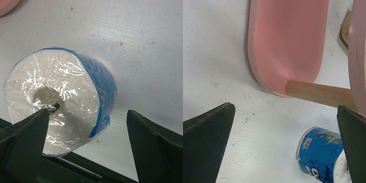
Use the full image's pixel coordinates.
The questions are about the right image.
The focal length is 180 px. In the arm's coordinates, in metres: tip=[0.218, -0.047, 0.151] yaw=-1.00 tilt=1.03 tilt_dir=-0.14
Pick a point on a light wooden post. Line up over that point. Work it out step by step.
Light wooden post: at (322, 94)
Where the gripper would land: (212, 86)
Gap right in the image ~ 0.104 m
Gap up in the image ~ -0.010 m
Image right, in the arm's axes = (cos(yaw), sin(yaw)) = (cos(-1.00), sin(-1.00)) = (0.540, -0.841)
Image up, in the arm's axes = (-sin(yaw), cos(yaw)) = (0.841, 0.540)
Move = gap right * image right + gap up * image up = 0.104 * (0.540, -0.841) + (-0.010) * (0.841, 0.540) = (0.048, -0.093) m
Goal = tip + move = (0.218, -0.047) + (0.048, -0.093) = (0.266, -0.140) m
Length of the move = sqrt(0.048**2 + (-0.093)**2) = 0.105 m
Lined up before moving (within 0.02 m)? 0.105 >= 0.02, so no
